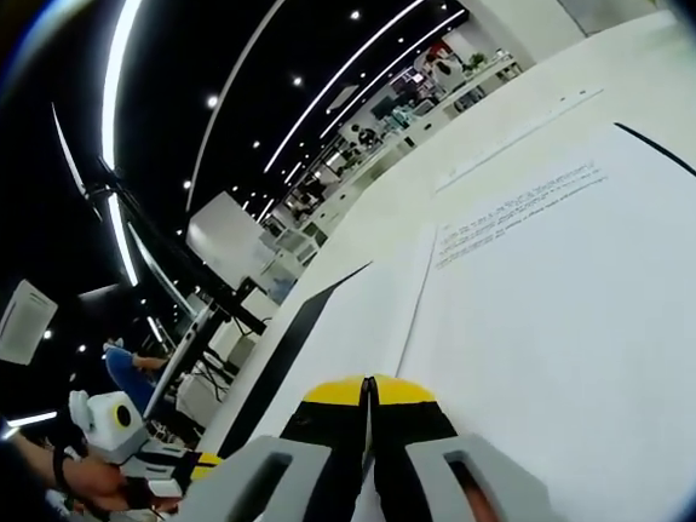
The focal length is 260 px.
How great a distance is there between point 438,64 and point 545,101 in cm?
424.6

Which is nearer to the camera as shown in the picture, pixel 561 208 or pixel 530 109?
pixel 561 208

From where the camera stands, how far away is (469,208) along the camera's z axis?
197 millimetres

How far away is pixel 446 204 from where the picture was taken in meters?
0.27

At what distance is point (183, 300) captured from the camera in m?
0.40

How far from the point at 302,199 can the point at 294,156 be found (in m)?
1.21

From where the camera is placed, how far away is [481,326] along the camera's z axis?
106 mm

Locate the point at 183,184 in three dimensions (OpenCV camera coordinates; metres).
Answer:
(-2.773, -1.284, 3.519)

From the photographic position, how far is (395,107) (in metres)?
4.59

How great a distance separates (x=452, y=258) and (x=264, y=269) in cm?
432.5

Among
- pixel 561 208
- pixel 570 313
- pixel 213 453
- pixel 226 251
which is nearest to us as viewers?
pixel 570 313

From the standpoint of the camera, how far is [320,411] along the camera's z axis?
7.6 centimetres

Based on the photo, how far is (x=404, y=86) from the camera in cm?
391.8

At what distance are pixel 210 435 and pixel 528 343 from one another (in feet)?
1.60

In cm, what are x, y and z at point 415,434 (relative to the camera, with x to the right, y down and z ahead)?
(1.9, 5.2, 6.2)

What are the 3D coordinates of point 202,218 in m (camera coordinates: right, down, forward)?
(-2.767, -0.814, 4.271)

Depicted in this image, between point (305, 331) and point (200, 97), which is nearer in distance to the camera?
point (305, 331)

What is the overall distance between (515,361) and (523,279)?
1.73 inches

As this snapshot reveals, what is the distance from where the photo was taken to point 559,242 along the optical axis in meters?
0.09

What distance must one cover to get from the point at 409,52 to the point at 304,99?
3366mm

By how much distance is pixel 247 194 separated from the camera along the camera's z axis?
17.141 ft

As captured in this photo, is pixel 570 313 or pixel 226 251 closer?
pixel 570 313

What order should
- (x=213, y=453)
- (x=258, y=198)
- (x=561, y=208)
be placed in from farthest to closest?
1. (x=258, y=198)
2. (x=213, y=453)
3. (x=561, y=208)
